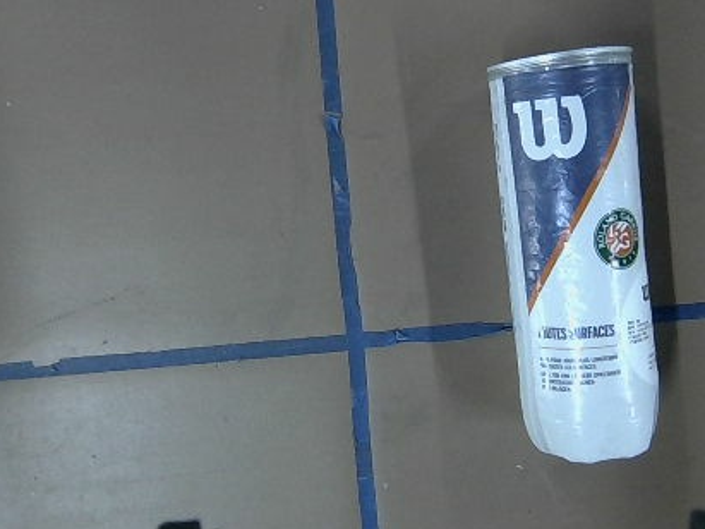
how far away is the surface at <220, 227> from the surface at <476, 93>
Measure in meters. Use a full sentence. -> Taking depth into account, the surface at <476, 93> and the surface at <220, 227> are 0.168 m apart.
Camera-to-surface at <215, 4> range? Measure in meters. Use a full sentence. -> The surface at <215, 4> lies at roughly 0.451 m from the camera.
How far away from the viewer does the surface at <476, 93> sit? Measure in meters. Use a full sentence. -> The surface at <476, 93> has a depth from the camera of 0.457 m.
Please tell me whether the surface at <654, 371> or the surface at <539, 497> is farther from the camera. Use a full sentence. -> Of the pair the surface at <654, 371> and the surface at <539, 497>, the one farther out is the surface at <539, 497>.
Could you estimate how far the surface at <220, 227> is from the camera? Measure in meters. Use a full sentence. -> The estimated depth of the surface at <220, 227> from the camera is 0.468 m.
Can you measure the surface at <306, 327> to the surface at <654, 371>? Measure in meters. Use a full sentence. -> distance from the surface at <306, 327> to the surface at <654, 371> is roughly 0.197 m
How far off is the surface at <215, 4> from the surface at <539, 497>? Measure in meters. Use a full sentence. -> The 3D distance between the surface at <539, 497> and the surface at <215, 4> comes to 0.351 m.
